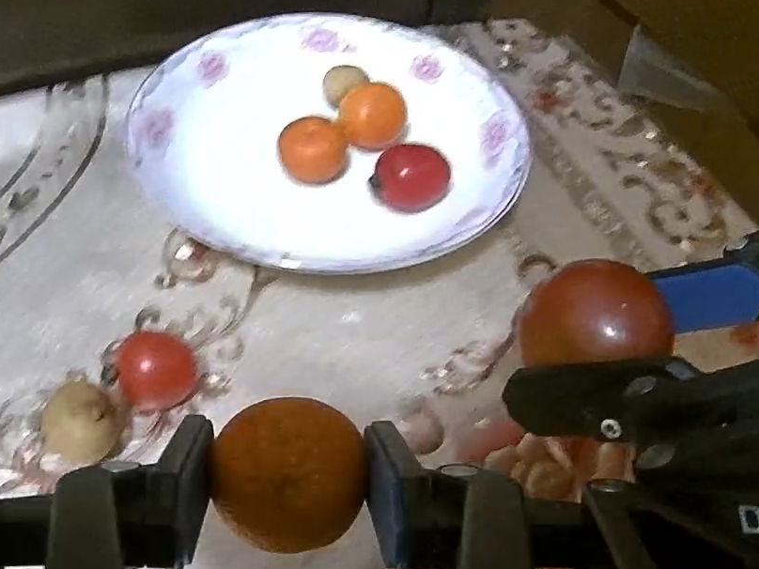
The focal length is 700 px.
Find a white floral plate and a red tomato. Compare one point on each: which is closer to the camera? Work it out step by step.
White floral plate: at (206, 118), depth ≈ 33.4 cm
Red tomato: at (153, 364), depth ≈ 23.5 cm
Depths: 23.5 < 33.4
Answer: red tomato
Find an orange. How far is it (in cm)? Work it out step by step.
Location: (289, 457)
Edge pixels: (288, 397), (288, 552)
Span in the image = 552 - 397 = 155 px
True span ≈ 3.2 cm
Depth = focal length × true span / span in the image = 700 × 3.2 / 155 = 14.5 cm
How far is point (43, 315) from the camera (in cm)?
27.2
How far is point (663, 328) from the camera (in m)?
0.155
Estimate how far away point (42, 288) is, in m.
0.281
